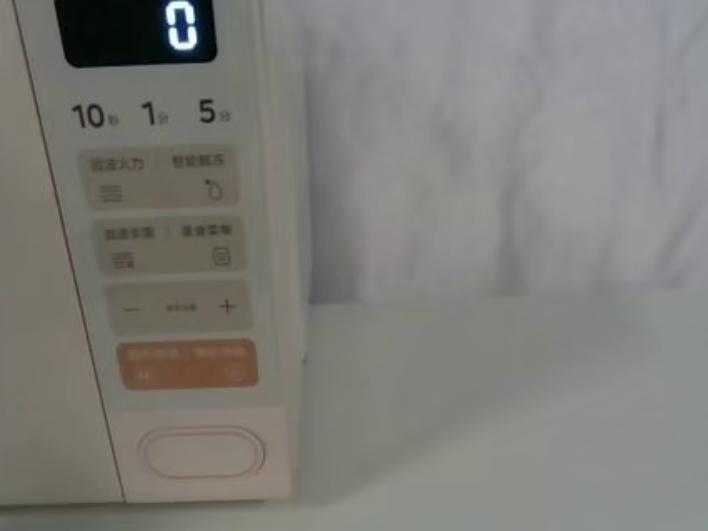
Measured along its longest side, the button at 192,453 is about 6 cm.
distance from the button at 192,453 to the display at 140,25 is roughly 18 cm
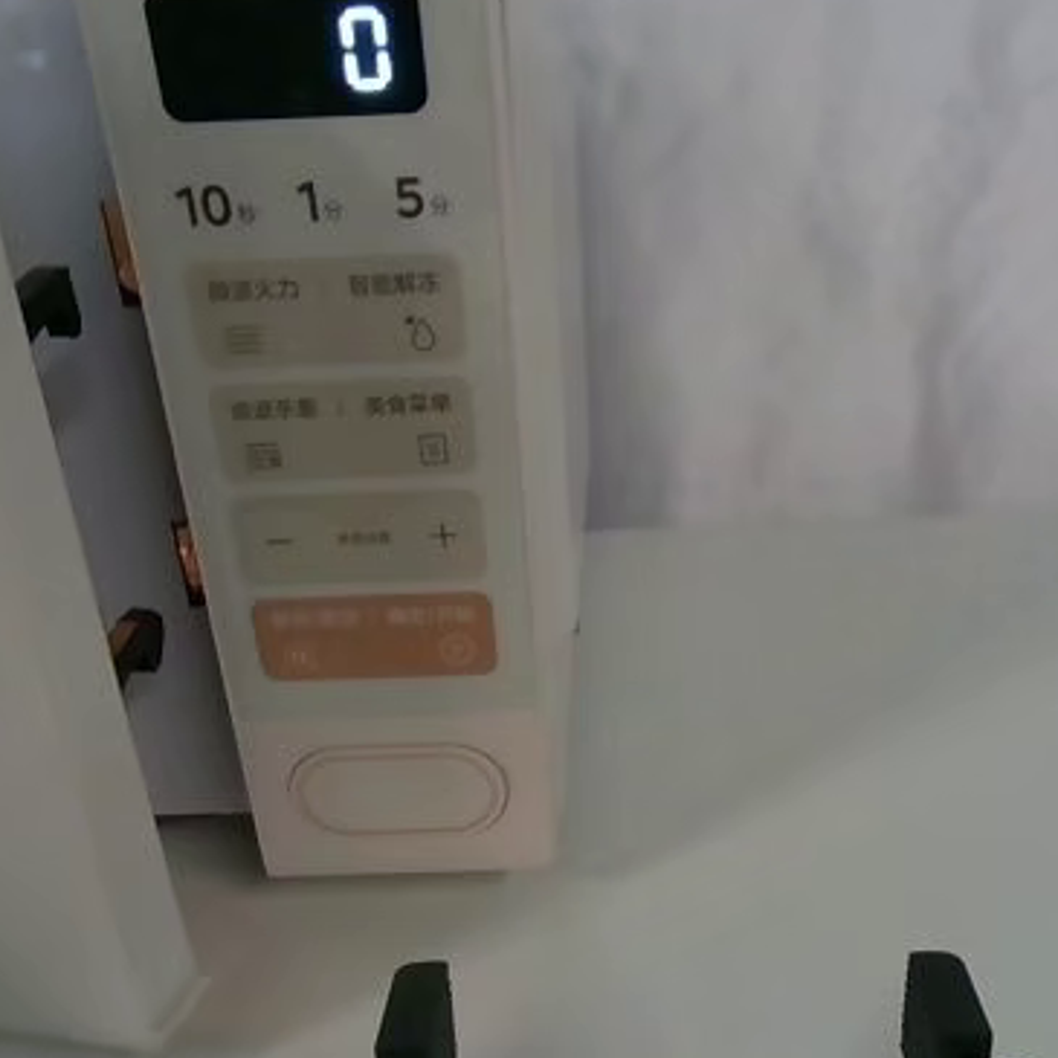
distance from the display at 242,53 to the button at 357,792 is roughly 18 cm
